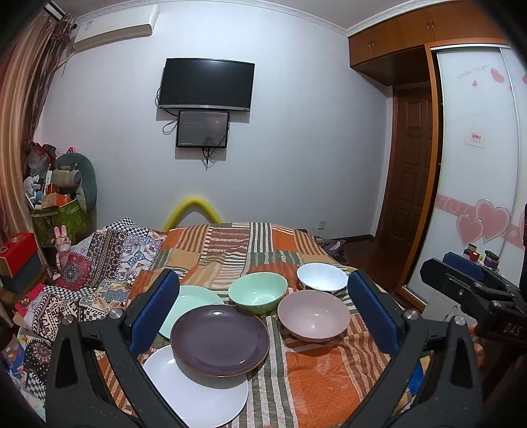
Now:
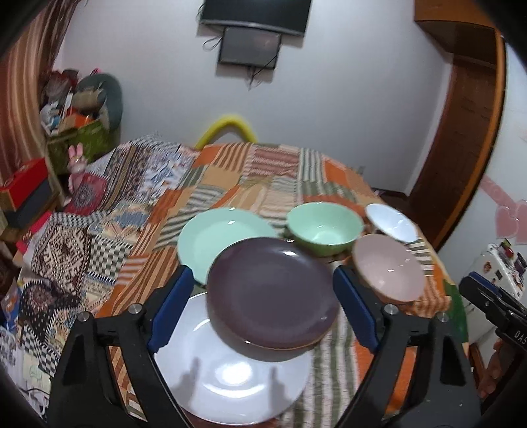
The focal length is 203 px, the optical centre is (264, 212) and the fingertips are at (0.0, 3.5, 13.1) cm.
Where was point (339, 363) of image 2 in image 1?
[274, 389]
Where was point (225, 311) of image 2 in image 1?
[182, 353]
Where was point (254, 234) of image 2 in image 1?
[204, 303]
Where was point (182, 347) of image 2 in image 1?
[156, 378]
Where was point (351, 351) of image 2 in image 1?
[286, 379]
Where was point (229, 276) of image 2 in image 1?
[185, 331]
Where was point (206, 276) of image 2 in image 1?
[170, 333]
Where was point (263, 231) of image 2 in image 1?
[213, 300]
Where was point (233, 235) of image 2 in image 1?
[189, 305]
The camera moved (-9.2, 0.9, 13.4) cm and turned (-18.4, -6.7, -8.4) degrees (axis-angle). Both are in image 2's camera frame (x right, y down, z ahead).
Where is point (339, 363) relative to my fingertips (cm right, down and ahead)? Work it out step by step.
In image 1: (274, 389)
Lens distortion: too large to triangulate
Depth: about 20.7 cm
Right of the camera: about 10.3 cm
Down from the camera: about 20.7 cm
Offset = (right, down, depth) - fingertips = (10.3, 20.7, 20.7) - (0.0, 3.5, 13.1) = (10.3, 17.2, 7.6) cm
Would closing now pinch that exact spot? no
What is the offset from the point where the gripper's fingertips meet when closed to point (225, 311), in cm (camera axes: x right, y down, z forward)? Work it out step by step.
In image 1: (182, 353)
Lens distortion: too large to triangulate
Depth: about 23.3 cm
Right of the camera: about -5.0 cm
Down from the camera: about 12.5 cm
Offset = (right, down, depth) - fingertips = (-5.0, 12.5, 23.3) - (0.0, 3.5, 13.1) = (-5.0, 9.0, 10.2) cm
Would closing now pinch that exact spot? no
